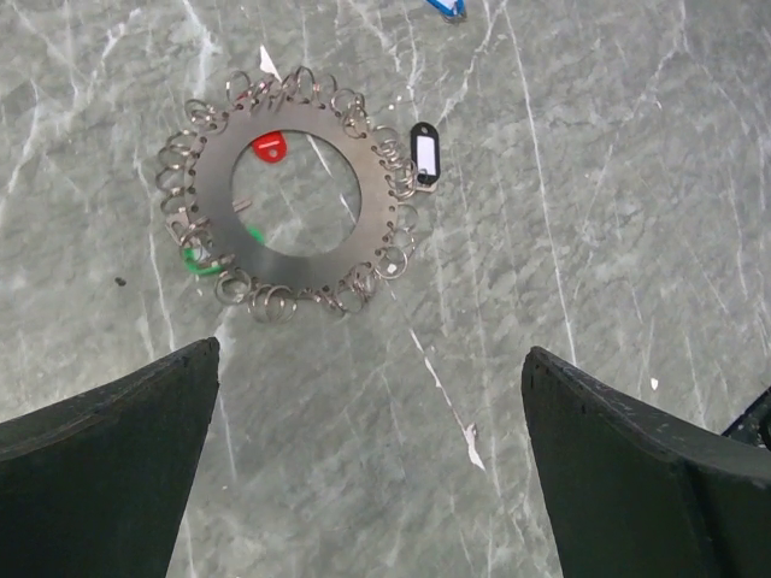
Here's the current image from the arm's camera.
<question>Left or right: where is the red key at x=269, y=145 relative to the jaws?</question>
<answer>left</answer>
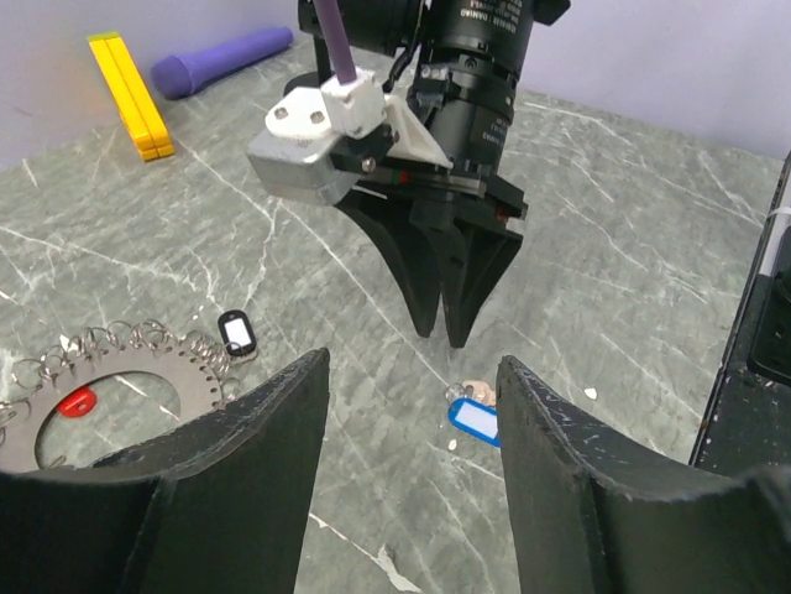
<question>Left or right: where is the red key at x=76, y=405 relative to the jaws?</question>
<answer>left</answer>
